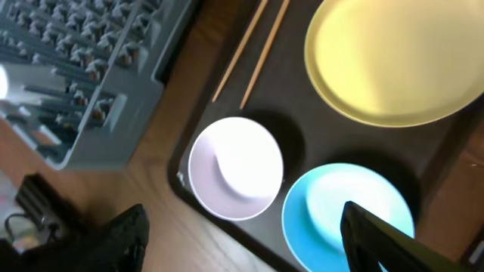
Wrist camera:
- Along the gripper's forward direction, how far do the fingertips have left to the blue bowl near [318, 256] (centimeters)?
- 11.7 centimeters
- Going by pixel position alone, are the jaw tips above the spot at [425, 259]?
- Yes
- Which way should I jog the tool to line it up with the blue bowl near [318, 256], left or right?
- Right
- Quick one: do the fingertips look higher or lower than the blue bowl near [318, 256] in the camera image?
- Higher
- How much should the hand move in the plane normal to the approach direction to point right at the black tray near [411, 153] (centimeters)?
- 18.2 centimeters to the right, 5.6 centimeters down
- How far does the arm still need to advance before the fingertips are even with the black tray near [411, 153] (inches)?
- 6.2 inches
